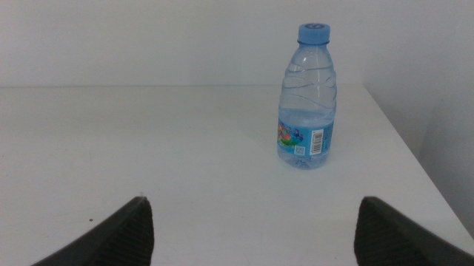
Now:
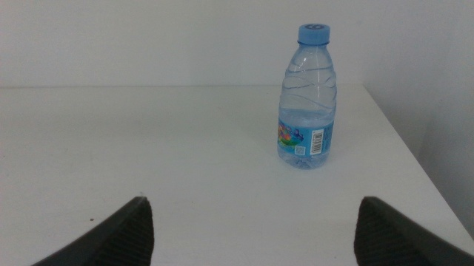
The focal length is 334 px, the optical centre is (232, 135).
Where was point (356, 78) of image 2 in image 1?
[356, 78]
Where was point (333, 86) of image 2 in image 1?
[333, 86]
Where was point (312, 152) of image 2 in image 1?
[311, 152]
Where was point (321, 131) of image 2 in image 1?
[321, 131]
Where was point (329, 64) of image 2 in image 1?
[329, 64]
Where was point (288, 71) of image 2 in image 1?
[288, 71]
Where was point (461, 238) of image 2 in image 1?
[462, 238]
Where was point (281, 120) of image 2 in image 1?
[280, 120]
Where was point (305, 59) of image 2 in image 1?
[305, 59]
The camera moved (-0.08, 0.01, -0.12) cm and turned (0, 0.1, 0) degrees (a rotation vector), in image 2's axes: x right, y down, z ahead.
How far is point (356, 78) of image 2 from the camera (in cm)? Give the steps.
In image 1: (356, 78)
Lens distortion: small
Without the rotation = (356, 78) rotated by (0, -0.1, 0) degrees = (355, 78)
Parallax in x = 355 - 356 = -1 px, too small to triangulate
Depth by eye ~ 61.6 cm
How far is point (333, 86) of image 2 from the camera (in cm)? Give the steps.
In image 1: (333, 86)
Lens distortion: small
Without the rotation = (333, 86) rotated by (0, -0.1, 0) degrees = (332, 86)
Parallax in x = 332 - 333 = -1 px, too small to triangulate
Depth by eye ~ 36.4 cm
